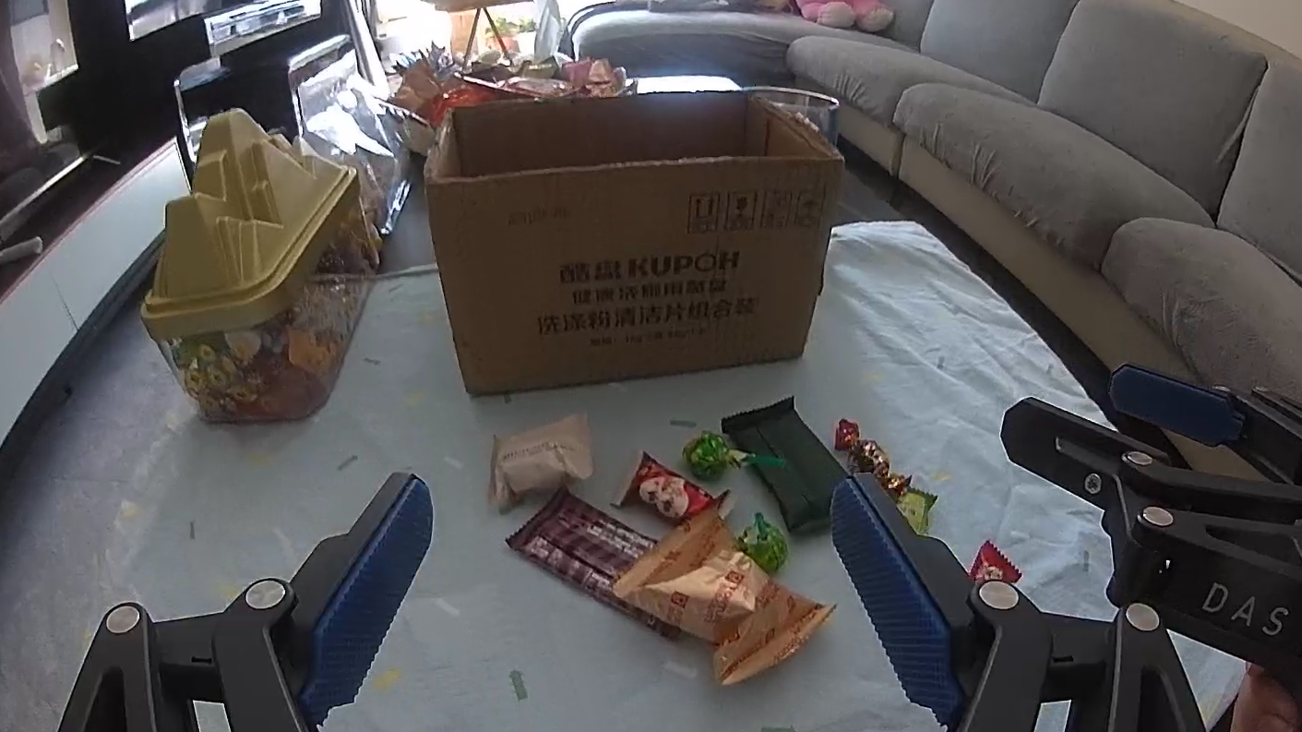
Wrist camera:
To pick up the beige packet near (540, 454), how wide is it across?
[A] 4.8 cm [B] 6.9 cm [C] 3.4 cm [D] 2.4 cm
C
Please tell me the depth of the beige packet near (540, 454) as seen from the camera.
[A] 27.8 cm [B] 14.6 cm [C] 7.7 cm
A
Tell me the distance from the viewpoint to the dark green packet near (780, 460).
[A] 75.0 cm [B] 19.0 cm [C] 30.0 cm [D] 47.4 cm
C
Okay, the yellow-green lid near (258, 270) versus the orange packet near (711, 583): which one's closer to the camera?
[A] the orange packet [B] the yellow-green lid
A
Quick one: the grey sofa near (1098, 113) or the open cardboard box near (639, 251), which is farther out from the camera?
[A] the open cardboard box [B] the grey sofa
B
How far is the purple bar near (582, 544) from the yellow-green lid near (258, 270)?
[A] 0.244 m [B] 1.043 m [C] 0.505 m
A
